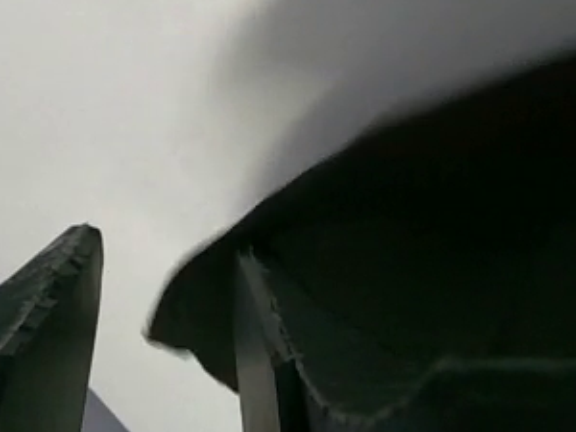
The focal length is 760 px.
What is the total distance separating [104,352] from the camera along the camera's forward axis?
310 mm

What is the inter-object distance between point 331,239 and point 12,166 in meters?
0.127

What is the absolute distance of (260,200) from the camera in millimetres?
212

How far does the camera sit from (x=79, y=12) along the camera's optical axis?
0.650ft

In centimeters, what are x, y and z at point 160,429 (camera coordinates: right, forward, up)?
(-5.6, 32.8, -9.2)

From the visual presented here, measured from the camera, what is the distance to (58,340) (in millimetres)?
111

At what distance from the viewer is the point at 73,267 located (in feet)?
0.402

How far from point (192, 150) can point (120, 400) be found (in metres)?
0.162

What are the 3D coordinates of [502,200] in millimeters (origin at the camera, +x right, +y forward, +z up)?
(46, 172, 4)

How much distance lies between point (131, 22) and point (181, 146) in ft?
0.128

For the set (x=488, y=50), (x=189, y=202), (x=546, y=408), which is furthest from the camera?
(x=189, y=202)

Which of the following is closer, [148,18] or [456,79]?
[456,79]

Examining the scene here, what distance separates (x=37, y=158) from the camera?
249mm

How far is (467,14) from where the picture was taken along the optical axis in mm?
152

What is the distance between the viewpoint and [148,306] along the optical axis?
0.271 m

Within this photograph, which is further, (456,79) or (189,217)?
(189,217)

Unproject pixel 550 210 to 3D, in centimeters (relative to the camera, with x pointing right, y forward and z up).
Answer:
(5.5, 16.7, 0.2)

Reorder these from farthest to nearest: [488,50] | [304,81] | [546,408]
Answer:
[304,81] → [488,50] → [546,408]

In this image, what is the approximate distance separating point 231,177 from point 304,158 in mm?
26

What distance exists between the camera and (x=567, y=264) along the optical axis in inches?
6.77

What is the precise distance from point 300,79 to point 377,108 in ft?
0.064

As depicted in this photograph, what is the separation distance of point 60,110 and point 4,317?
0.480 ft

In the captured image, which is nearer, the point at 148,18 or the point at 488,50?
the point at 488,50
